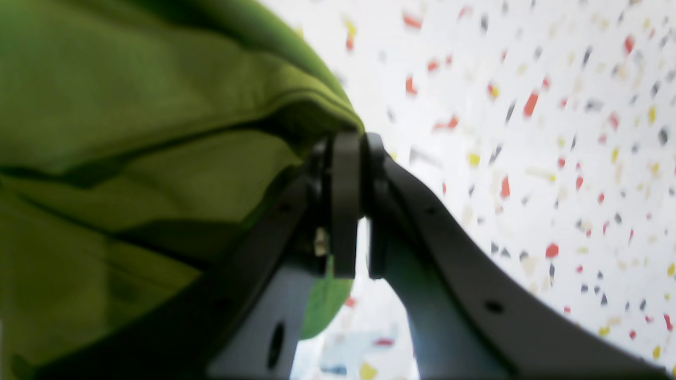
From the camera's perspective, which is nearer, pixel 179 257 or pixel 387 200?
pixel 387 200

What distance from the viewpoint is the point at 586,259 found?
0.797ft

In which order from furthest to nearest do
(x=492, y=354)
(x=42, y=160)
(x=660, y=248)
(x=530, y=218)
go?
(x=660, y=248) → (x=530, y=218) → (x=42, y=160) → (x=492, y=354)

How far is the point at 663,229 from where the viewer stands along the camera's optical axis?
0.886ft

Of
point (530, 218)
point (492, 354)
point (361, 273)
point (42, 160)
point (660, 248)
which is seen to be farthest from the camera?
point (660, 248)

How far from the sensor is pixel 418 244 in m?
0.073

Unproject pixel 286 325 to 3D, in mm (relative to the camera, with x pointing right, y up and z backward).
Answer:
(-12, -32, -79)

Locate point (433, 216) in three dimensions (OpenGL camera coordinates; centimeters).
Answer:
(2.3, -0.6, -7.9)

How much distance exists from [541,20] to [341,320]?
23.2cm

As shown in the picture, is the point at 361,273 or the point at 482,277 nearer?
the point at 482,277

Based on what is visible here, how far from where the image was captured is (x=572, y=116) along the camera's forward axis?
0.755 feet

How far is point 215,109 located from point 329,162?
6.4cm

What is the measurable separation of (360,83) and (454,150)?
2.79 inches

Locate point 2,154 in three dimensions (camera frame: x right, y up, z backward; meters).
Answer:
(-0.114, 0.012, -0.118)

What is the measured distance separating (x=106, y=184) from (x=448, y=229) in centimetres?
12.6

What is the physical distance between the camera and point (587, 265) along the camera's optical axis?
0.800 feet

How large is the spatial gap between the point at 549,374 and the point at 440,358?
0.092 feet

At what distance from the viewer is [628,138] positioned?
0.250 m

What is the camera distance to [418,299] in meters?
0.077

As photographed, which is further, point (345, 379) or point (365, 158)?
point (345, 379)

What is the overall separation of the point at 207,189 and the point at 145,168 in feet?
0.077

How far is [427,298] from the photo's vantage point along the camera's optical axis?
0.230 ft

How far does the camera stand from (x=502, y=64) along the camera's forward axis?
0.682ft
